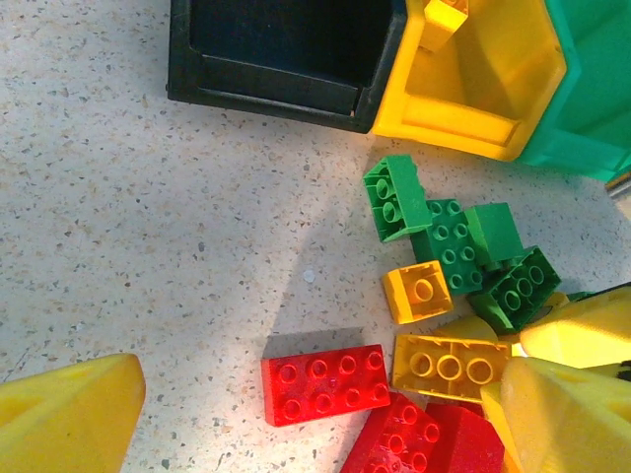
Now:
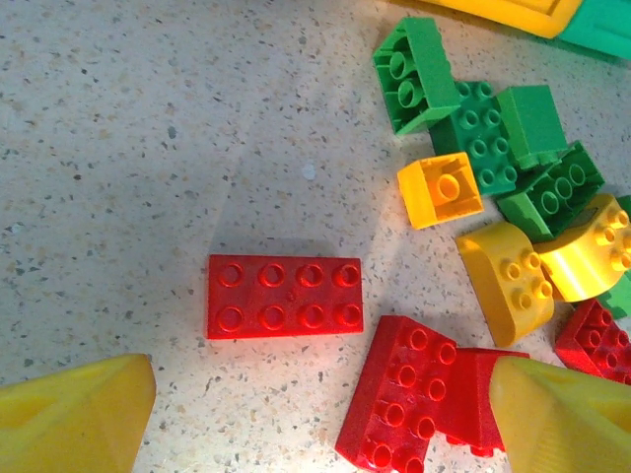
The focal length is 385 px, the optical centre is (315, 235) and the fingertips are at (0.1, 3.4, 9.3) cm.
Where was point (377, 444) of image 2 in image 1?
out of view
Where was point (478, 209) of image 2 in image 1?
[449, 308]
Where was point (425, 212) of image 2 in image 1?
[403, 311]
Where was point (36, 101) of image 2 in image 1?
[102, 225]
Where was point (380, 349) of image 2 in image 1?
[375, 421]
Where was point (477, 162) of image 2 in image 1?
[448, 267]
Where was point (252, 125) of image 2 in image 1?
[264, 238]
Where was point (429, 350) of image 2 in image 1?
[417, 425]
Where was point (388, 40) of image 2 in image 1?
[375, 168]
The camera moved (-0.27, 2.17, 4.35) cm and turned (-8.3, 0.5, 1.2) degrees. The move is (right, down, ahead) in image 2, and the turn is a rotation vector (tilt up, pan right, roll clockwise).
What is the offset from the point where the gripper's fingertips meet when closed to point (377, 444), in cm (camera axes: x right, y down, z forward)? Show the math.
Match in image 1: out of view, so can't triangulate
Depth ≈ 14.9 cm
Right of the camera = (x - centre x) * depth / focal length = (377 - 315) * 14.9 / 385 = 2.4 cm
Down from the camera = (y - centre y) * depth / focal length = (444 - 235) * 14.9 / 385 = 8.1 cm
From the fingertips = (right, down, depth) - fingertips = (2.4, 8.1, 14.9) - (0.1, 3.4, 9.3) = (2.3, 4.7, 5.6) cm
Is that point where the fingertips would close? no
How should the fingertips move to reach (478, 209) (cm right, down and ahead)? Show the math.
Match in image 1: (449, 308)
Lens distortion: small
Without the rotation = (449, 308) rotated by (8.3, -0.5, -1.2) degrees = (444, 249)
Shift in y = 249 - 209 = 40 px
Pixels from centre = 249 - 235 = 14 px
Depth = (focal length * move down - pixels from centre * move ahead) / shift = (385 * 2.17 - 14 * 4.35) / 40 = (835.45 - 60.9) / 40 = 774.55 / 40 = 19.4 cm
Right of the camera = (x - centre x) * depth / focal length = (478 - 315) * 19.4 / 385 = 8.2 cm
Down from the camera = (y - centre y) * depth / focal length = (209 - 235) * 19.4 / 385 = -1.3 cm
From the fingertips = (right, down, depth) - fingertips = (8.2, -1.3, 19.4) - (0.1, 3.4, 9.3) = (8.1, -4.7, 10.1) cm
Is that point where the fingertips would close? no
